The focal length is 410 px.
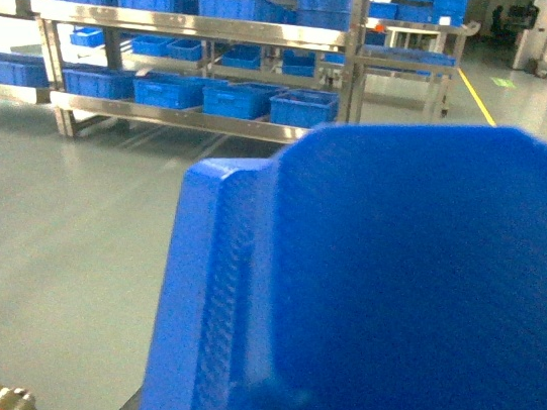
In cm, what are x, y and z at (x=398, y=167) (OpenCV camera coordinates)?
(1.9, -0.6, 6.0)

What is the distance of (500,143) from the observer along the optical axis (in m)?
0.060

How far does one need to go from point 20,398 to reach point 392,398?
0.462 m

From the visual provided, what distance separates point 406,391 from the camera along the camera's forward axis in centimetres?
5.1

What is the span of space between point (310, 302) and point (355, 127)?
2.7 centimetres

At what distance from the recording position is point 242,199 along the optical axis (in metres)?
0.071

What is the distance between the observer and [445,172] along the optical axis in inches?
2.35

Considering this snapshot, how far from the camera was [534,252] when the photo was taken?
0.056 metres

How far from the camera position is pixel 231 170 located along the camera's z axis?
7.8cm

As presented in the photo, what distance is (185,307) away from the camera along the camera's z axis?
7.2 centimetres

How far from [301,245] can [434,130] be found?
0.027 m

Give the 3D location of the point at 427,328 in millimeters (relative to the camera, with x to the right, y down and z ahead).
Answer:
(21, 17, 53)

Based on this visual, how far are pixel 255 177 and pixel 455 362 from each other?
4.2 centimetres

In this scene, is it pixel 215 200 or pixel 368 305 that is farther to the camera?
pixel 215 200

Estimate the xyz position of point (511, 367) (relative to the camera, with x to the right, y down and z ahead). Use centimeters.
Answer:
(3.2, 2.2, 5.2)

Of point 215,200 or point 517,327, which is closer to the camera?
point 517,327

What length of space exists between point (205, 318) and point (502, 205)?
4.8cm

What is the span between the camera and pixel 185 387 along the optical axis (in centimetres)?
6.4

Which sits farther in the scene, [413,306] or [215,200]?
[215,200]

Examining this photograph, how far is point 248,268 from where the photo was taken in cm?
6.0
